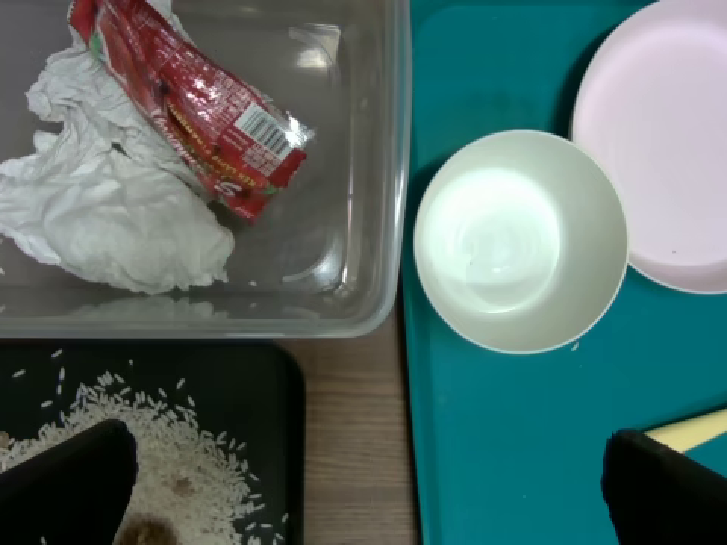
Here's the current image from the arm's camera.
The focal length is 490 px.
Is the spot at pixel (88, 303) further away from the camera than the spot at pixel (585, 391)?
a. Yes
b. No
b.
ok so the spot at pixel (546, 31) and the spot at pixel (149, 209), which one is further away from the camera in this shot
a. the spot at pixel (546, 31)
b. the spot at pixel (149, 209)
a.
Along the viewing direction, how far away is the spot at pixel (109, 350)?
a. 28.2 cm
b. 48.0 cm
a.
the depth at the spot at pixel (703, 41)?
a. 32.0 cm
b. 19.3 cm
a.
In three-dimensional space, how far apart are the spot at pixel (364, 156) and the spot at pixel (585, 391)?
a. 20.6 cm
b. 34.6 cm
a.
